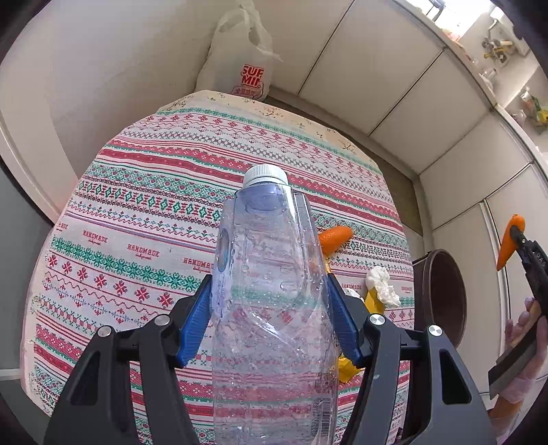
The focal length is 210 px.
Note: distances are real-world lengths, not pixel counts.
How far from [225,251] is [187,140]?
275 mm

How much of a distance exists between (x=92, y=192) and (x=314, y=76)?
921 millimetres

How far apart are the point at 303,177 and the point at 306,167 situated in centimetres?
2.9

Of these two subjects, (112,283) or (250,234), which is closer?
(250,234)

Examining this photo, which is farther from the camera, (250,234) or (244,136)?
(244,136)

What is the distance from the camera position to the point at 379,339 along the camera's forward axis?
62mm

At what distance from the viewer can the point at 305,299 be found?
93mm

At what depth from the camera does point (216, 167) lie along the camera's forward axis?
12.10 inches

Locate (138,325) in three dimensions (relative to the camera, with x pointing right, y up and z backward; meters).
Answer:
(-0.144, -0.109, -0.181)

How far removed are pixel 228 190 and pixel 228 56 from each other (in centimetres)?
60.8

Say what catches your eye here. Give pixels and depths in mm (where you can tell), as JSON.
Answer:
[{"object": "clear plastic bottle", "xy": [270, 291]}, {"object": "crumpled tissue", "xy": [382, 286], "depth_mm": 266}, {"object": "white shopping bag", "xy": [240, 65], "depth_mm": 584}, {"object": "yellow wrapper", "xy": [373, 301], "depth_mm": 253}]

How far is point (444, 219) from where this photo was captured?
0.738 meters

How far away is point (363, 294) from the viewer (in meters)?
0.297

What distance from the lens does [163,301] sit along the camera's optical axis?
20.3cm

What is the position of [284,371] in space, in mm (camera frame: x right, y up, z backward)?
(6, -60, -73)

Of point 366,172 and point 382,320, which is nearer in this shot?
point 382,320

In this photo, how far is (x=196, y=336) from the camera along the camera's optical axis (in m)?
0.078

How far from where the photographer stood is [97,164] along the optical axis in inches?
9.25
